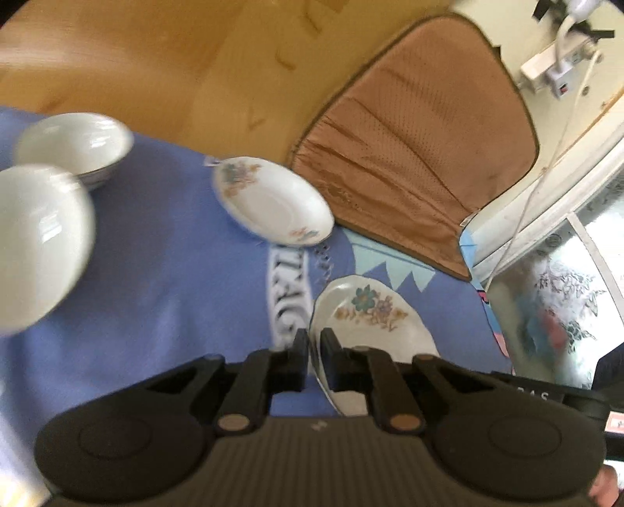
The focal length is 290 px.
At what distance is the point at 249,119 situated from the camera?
0.953ft

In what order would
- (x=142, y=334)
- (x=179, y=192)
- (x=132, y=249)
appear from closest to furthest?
(x=142, y=334), (x=132, y=249), (x=179, y=192)

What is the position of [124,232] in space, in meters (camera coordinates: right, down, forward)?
(-0.127, -0.024, 0.158)

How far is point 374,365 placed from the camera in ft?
0.298

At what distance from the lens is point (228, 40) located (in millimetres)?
216

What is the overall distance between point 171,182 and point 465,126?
35.4 cm

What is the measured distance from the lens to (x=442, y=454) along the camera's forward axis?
0.046 m

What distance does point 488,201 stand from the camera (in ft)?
1.559

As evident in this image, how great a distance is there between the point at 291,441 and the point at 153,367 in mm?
109

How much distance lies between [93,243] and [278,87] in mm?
246

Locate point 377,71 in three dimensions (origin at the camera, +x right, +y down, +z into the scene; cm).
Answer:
(6.2, -21.4, 26.2)

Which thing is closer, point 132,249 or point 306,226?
point 132,249

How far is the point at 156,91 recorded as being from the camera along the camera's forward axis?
22.7 cm

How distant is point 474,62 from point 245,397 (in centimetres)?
38.5

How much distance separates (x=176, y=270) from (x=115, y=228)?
53 mm

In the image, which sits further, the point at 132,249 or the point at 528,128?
the point at 528,128

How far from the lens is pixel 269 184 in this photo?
27.7 cm

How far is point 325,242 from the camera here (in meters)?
0.273

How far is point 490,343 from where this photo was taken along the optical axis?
1.197 ft

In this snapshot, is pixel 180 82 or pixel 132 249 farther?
pixel 180 82

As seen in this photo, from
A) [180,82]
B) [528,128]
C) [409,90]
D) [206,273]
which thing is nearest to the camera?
[206,273]

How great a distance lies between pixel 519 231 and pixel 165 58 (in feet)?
2.203

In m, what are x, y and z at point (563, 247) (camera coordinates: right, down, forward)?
(0.491, -0.044, 0.436)
